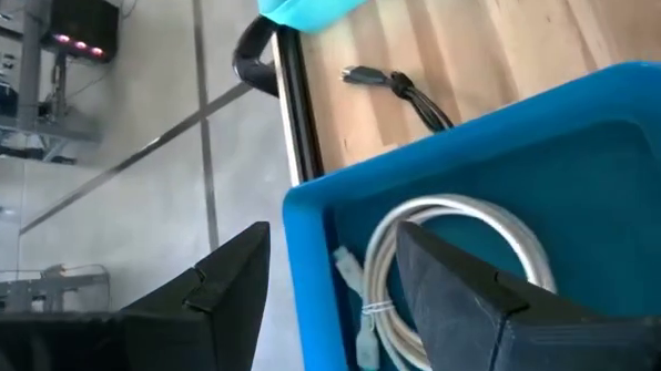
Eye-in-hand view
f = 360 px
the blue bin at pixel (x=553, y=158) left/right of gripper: right
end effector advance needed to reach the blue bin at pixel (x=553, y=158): 0.138 metres
